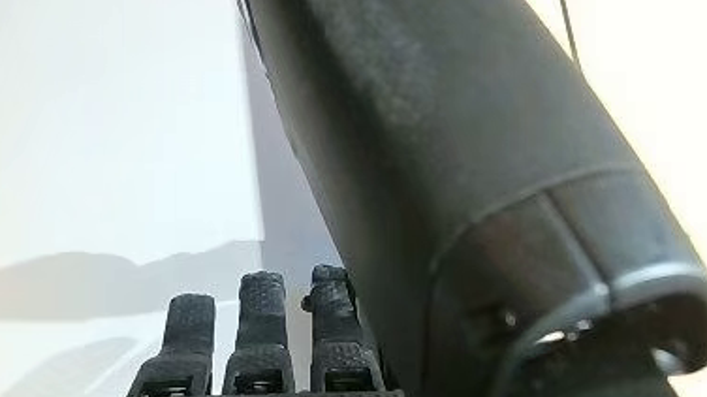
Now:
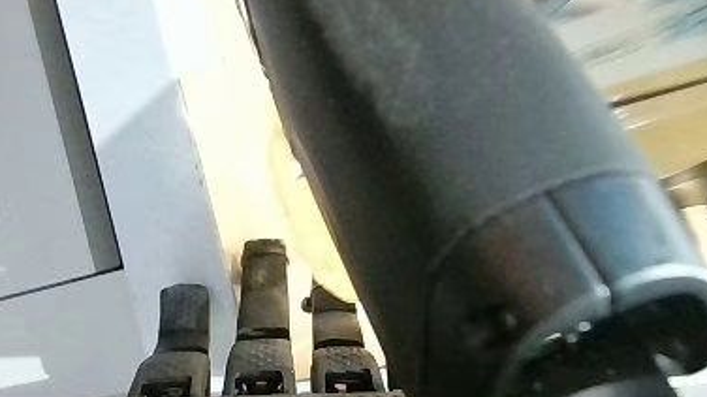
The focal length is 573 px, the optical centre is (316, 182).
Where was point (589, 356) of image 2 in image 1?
on the gripper
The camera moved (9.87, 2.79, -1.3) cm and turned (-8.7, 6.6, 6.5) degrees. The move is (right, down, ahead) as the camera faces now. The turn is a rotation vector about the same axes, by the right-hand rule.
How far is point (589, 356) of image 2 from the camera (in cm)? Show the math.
Same point in image 1: it moves with the camera, so can't triangulate
Depth: about 5.4 cm
